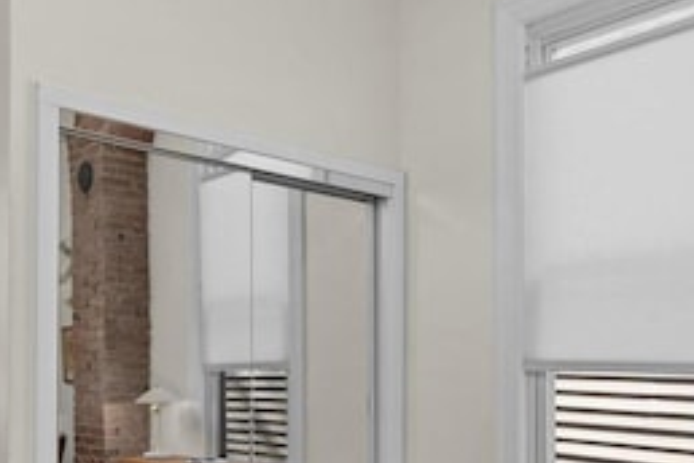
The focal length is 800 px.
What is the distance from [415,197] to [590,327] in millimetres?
1100

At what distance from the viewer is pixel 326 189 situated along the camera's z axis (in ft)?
11.7

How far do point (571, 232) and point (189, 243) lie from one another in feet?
4.81

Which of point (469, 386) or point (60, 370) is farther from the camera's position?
point (469, 386)

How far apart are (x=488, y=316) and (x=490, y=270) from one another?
0.63 feet

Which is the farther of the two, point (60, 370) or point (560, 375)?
point (560, 375)

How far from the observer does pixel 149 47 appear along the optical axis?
3.01m

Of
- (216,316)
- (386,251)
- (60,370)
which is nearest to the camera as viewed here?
(60,370)

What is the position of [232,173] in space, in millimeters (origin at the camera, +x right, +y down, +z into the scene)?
(-444, -207, 3198)

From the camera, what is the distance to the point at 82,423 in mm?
2681

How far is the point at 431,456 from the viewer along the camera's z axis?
3.51 m

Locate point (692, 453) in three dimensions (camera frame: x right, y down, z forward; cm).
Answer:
(122, 79, 274)

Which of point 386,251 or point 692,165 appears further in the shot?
point 386,251

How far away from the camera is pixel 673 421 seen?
2.81 meters

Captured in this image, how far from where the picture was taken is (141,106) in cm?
295

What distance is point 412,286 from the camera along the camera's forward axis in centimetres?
372

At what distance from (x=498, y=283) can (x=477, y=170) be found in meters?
0.52

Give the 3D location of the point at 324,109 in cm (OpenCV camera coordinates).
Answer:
(-10, -50, 359)

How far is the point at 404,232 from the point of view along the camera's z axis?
378cm

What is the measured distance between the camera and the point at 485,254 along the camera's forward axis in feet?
11.3

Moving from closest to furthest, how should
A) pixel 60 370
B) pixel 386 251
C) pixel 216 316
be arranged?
pixel 60 370
pixel 216 316
pixel 386 251

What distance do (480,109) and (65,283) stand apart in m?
1.88

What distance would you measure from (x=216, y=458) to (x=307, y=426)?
46 centimetres
